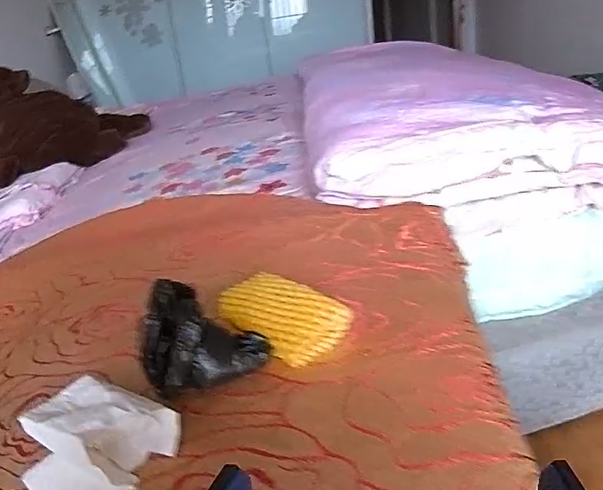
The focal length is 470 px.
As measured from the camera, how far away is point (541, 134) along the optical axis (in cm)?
69.9

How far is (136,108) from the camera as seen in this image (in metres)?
2.233

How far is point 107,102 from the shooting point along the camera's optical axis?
3522 mm

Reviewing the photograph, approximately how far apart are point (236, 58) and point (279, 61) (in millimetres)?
339

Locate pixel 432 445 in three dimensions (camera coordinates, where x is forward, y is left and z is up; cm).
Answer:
(19.0, -5.7, -8.8)

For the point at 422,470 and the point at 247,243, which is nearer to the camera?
the point at 422,470

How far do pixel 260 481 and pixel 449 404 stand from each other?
97mm

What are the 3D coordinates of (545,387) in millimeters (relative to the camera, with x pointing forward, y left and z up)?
(731, -432, -243)

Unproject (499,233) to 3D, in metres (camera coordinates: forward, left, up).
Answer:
(0.712, -0.312, 0.027)

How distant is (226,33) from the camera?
11.187ft

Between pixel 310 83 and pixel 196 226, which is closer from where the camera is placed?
pixel 196 226

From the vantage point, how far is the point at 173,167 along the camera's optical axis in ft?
3.811

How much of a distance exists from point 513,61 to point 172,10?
2639 mm

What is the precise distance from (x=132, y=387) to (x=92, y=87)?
3.763 metres

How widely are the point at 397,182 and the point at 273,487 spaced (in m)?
0.567

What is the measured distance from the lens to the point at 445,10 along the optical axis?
137.80 inches

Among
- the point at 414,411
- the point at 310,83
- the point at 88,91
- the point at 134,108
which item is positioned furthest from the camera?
the point at 88,91

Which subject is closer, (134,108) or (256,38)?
(134,108)

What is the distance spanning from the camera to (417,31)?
3617mm

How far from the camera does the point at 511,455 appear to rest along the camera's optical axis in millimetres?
176

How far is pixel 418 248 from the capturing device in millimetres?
348

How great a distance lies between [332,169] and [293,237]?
1.111 ft

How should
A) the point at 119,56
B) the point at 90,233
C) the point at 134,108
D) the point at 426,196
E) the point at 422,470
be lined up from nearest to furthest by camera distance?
the point at 422,470 → the point at 90,233 → the point at 426,196 → the point at 134,108 → the point at 119,56
